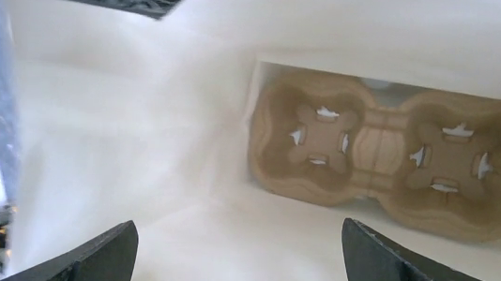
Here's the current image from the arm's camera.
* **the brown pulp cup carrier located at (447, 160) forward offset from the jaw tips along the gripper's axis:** 4.9 inches
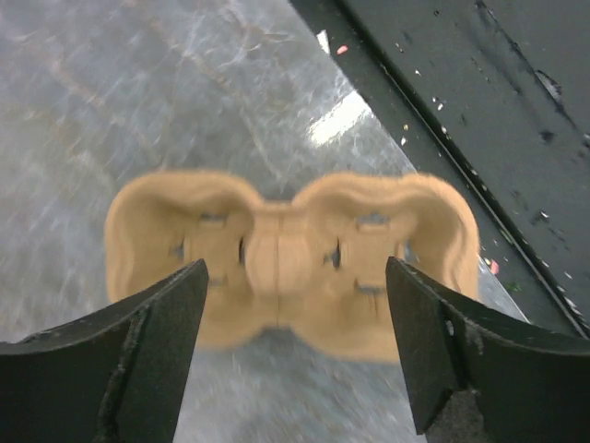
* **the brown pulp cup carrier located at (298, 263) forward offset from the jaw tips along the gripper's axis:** 1.2 inches
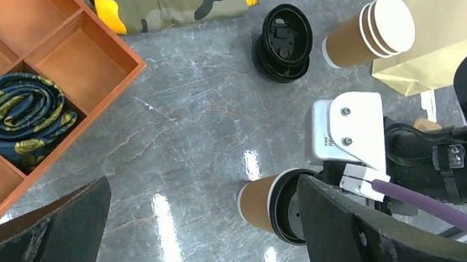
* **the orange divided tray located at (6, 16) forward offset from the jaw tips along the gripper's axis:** 10.1 inches
